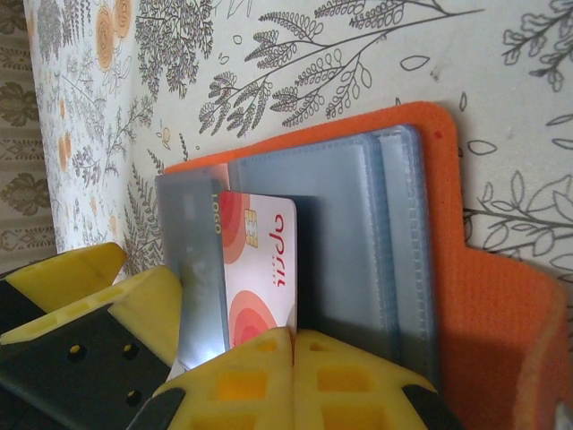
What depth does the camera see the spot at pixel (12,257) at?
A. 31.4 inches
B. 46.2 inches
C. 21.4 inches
C
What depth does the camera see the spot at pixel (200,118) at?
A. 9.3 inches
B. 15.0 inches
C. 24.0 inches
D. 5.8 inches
D
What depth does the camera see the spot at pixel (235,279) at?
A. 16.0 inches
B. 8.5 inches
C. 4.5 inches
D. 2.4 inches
C
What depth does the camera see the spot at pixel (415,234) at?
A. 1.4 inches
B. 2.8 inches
B
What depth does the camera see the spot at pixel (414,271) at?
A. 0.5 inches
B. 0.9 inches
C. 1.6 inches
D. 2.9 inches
D
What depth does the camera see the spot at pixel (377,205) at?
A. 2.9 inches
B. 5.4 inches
A
